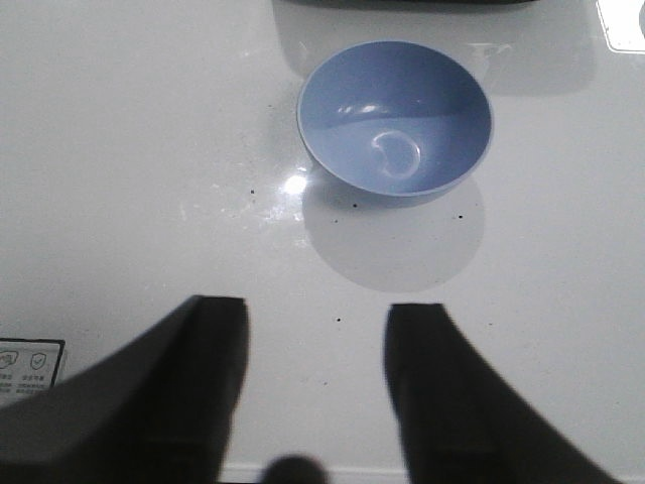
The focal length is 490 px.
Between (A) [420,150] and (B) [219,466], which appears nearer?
(B) [219,466]

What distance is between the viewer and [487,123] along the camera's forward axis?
0.341 m

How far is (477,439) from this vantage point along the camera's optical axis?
0.240 feet

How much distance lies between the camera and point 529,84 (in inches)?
16.84

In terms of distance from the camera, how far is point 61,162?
38.5 centimetres

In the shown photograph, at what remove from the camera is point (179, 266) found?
1.135ft

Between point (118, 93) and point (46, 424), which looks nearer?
point (46, 424)

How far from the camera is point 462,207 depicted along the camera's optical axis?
37.2 cm

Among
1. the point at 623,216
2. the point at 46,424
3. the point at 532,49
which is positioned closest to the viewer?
the point at 46,424

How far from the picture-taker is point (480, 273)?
34.7 centimetres

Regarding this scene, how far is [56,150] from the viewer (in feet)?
1.280

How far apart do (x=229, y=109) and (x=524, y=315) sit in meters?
0.275

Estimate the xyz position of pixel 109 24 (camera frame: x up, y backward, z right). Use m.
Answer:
(0.177, -0.454, -0.195)

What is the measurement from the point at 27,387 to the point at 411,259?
261mm

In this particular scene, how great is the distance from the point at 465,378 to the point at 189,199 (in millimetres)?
313

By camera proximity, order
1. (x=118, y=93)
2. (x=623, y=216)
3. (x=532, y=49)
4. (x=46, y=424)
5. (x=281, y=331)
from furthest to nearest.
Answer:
(x=532, y=49) → (x=118, y=93) → (x=623, y=216) → (x=281, y=331) → (x=46, y=424)

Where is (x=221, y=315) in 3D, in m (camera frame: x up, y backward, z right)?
(-0.021, -0.108, -0.022)

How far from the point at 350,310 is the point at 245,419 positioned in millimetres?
95

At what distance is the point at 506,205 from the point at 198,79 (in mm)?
273

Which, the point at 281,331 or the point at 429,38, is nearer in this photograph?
the point at 281,331

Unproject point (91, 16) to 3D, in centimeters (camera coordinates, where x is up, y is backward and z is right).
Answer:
(18.7, -45.8, -21.4)

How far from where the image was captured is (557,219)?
1.207ft

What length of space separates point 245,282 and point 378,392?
0.114 m
